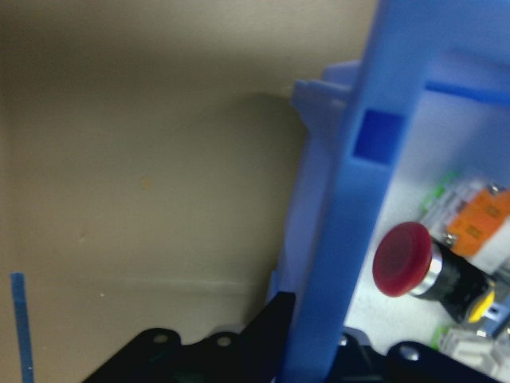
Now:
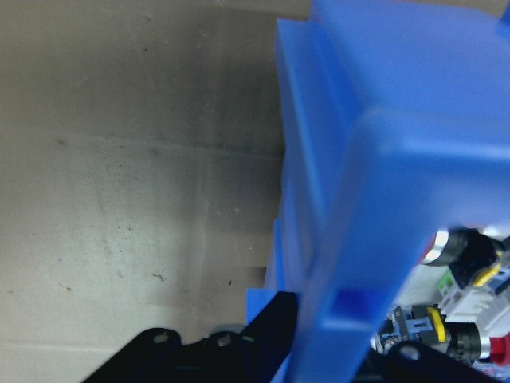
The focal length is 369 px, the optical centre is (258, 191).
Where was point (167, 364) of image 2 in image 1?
on the gripper
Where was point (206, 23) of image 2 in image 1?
out of view
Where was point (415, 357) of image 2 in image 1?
on the gripper
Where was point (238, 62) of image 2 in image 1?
out of view
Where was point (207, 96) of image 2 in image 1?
out of view
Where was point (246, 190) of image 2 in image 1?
out of view
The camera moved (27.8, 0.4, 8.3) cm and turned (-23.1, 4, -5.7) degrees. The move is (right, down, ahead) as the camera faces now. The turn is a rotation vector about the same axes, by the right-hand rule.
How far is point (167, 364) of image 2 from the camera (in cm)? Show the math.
In image 1: it moves with the camera, so can't triangulate
Depth: about 10.4 cm
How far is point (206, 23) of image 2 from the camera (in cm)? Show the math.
In image 1: out of view, so can't triangulate
Depth: about 20.3 cm
